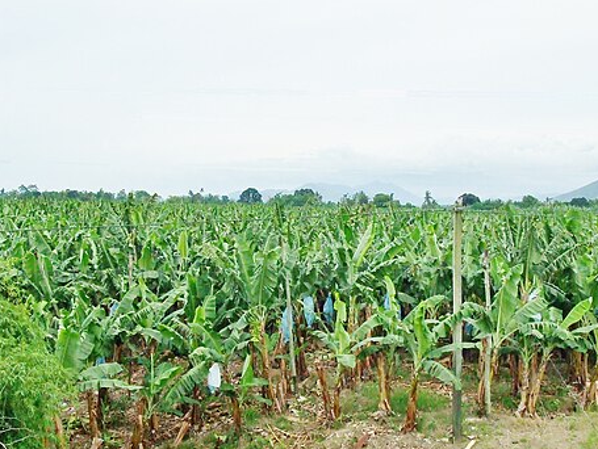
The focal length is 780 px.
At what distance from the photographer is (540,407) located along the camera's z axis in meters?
12.4

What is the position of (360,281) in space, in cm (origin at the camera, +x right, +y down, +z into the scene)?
(104, 97, 1318)

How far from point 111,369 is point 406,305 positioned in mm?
6305

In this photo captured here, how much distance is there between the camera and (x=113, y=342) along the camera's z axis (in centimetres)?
1179

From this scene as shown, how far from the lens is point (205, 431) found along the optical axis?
1180 centimetres

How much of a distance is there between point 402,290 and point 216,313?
3572 millimetres

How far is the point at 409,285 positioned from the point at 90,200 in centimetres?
2478

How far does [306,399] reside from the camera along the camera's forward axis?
13013mm

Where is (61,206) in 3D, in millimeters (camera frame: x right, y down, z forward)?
(-9840, -718, 32242)

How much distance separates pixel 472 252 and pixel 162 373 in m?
5.88

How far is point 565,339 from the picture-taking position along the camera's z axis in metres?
11.4

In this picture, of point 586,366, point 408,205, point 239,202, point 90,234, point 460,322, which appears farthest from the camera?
point 239,202

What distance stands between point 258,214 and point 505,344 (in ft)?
60.7

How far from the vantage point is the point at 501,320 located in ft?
36.5

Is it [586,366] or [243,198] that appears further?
[243,198]

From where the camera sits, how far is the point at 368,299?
12640 millimetres

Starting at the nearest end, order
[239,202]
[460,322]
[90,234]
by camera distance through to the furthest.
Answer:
[460,322] < [90,234] < [239,202]

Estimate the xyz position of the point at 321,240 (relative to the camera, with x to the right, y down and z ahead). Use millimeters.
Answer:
(421, 318, 14745)

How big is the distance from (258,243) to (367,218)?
361cm

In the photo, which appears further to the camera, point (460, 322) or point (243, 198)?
point (243, 198)

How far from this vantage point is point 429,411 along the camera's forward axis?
1180 cm

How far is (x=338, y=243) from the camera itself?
14207mm

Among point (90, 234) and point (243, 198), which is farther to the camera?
point (243, 198)
